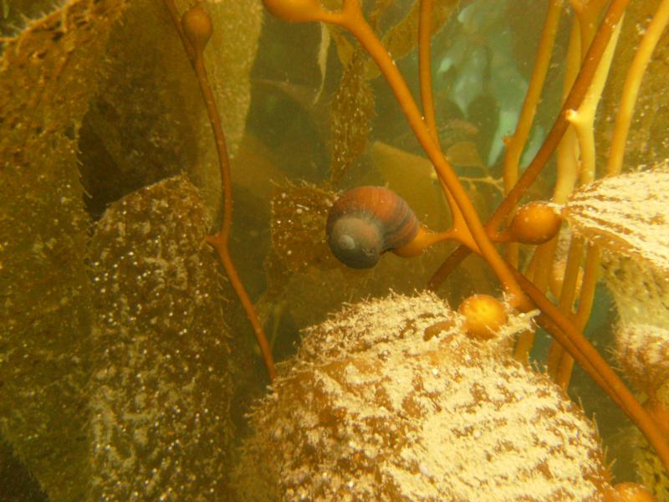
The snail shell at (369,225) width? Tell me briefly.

Probably around 1.3 inches.

